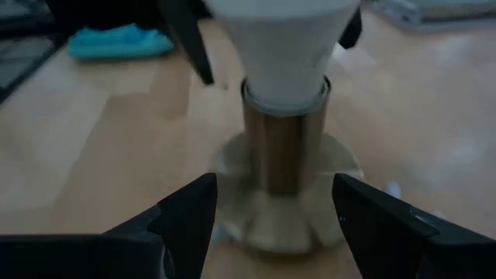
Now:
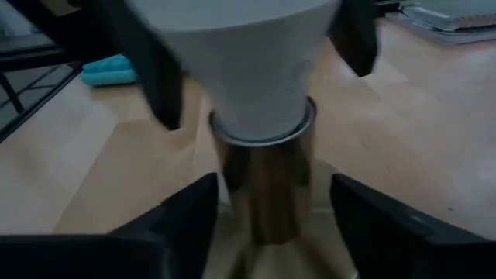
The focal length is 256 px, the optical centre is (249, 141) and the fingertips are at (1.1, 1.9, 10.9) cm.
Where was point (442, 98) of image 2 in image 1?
[405, 79]
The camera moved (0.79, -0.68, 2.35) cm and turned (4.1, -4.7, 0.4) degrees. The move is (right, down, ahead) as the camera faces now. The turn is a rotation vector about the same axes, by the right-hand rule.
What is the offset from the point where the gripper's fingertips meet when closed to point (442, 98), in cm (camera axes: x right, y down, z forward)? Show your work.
In image 1: (405, 79)
Lens distortion: small
Corrected for the turn = (405, 79) rotated by (-4.1, 4.7, -0.4) degrees = (432, 94)
Shift in x = 432 - 442 = -10 px
Pixels from centre = 432 - 249 = 183 px
Depth = (focal length · move right - pixels from centre · move ahead) / shift = (256 · 0.79 - 183 · 2.35) / (-10) = (202.24 - 430.05) / (-10) = -227.81 / (-10) = 22.8 cm
Right of the camera ≈ 17.5 cm
Down from the camera ≈ -3.9 cm
From the fingertips = (right, down, depth) - fingertips = (17.5, -3.9, 22.8) - (1.1, 1.9, 10.9) = (16.4, -5.8, 11.9) cm
Between the fingers? no
